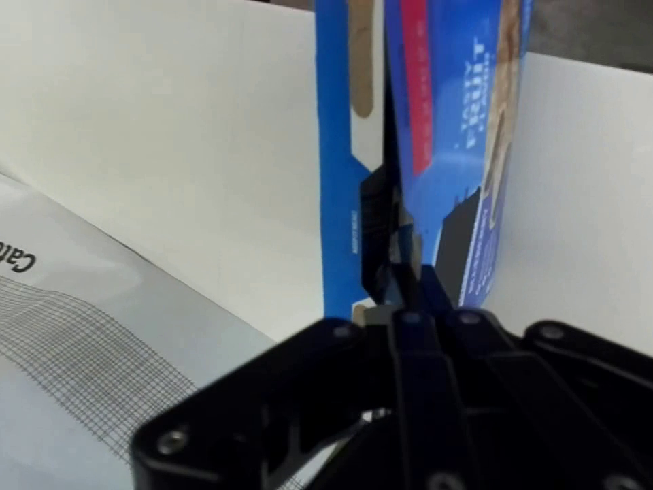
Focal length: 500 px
> For this image, is the spot at pixel 63,141 less than 1000 mm away from the camera? Return a boolean.
true
> hey which is further back, the spot at pixel 579,192 or the spot at pixel 275,102
The spot at pixel 275,102 is more distant.
> Quick one: depth of the spot at pixel 283,86?
The camera is 368 mm from the spot at pixel 283,86.
